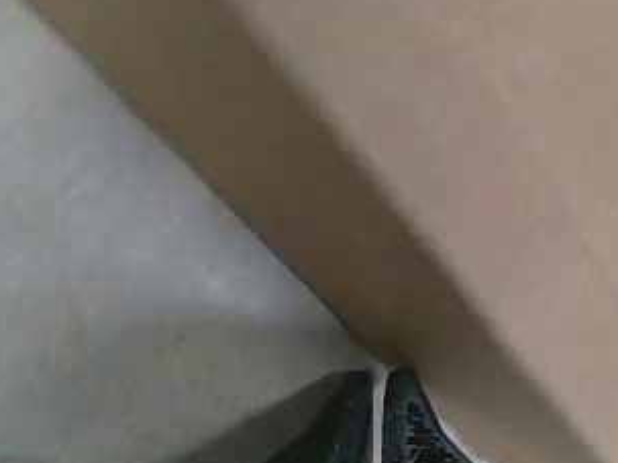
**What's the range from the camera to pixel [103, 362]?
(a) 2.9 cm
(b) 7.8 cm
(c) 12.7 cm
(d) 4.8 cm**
(c) 12.7 cm

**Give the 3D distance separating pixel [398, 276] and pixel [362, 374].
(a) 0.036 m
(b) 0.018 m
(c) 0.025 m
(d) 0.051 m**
(a) 0.036 m

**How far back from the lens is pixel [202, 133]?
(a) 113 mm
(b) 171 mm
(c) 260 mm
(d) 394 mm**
(a) 113 mm

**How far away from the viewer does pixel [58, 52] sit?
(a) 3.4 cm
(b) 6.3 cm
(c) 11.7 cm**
(c) 11.7 cm

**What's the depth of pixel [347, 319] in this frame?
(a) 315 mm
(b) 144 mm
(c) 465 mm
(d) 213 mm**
(b) 144 mm

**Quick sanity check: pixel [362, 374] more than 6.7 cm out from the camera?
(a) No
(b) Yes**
(b) Yes

